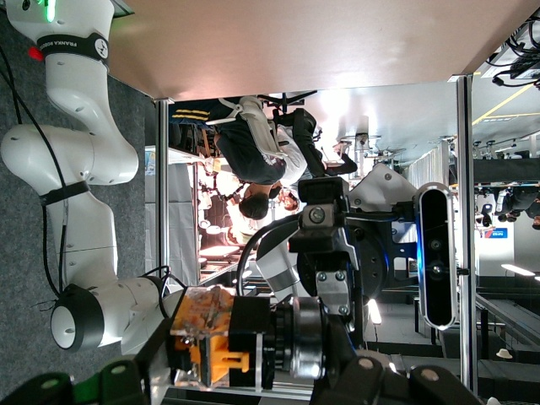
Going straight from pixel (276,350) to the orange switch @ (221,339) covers 23 mm.
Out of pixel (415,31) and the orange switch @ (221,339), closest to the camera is the orange switch @ (221,339).
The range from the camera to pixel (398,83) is 1232 mm.
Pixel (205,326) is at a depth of 133 mm.
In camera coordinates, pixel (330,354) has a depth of 128 mm.
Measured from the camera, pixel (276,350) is 134 mm away.
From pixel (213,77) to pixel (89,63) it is 547 mm.
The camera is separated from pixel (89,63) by 654 mm.
